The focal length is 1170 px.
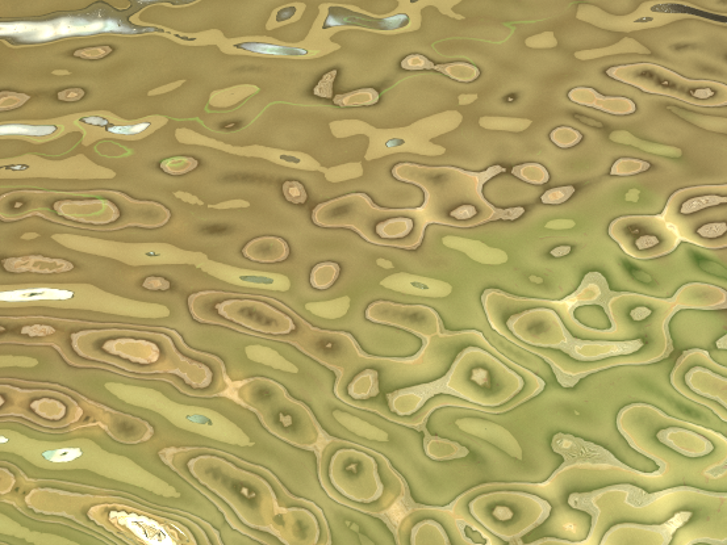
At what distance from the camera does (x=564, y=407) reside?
2.27ft

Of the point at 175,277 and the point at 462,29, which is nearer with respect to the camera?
the point at 175,277

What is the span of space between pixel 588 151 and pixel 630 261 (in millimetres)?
93

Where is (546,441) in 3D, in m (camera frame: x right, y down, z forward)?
(0.10, 0.09, 0.68)

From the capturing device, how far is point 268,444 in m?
0.67

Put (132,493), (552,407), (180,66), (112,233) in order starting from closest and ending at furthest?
(132,493), (552,407), (112,233), (180,66)

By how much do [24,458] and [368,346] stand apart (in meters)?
0.21

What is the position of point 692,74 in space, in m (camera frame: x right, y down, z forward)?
(0.24, -0.14, 0.85)

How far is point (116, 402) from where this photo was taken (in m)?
0.68

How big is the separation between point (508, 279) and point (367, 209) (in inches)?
4.1

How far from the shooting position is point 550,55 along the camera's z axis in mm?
855

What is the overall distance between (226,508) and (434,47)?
384 millimetres

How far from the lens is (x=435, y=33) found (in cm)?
87

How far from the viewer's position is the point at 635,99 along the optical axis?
0.84 m

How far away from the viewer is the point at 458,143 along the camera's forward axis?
0.80 meters

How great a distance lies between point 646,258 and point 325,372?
22 cm

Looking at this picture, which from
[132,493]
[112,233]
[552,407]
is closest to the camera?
[132,493]

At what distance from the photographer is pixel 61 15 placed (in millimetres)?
873

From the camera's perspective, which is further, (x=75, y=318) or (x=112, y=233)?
(x=112, y=233)

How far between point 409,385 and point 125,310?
7.0 inches

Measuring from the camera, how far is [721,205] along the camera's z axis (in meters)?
0.78

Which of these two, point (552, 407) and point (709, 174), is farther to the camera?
point (709, 174)

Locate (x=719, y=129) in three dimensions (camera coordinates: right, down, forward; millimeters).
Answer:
(248, -100, 820)
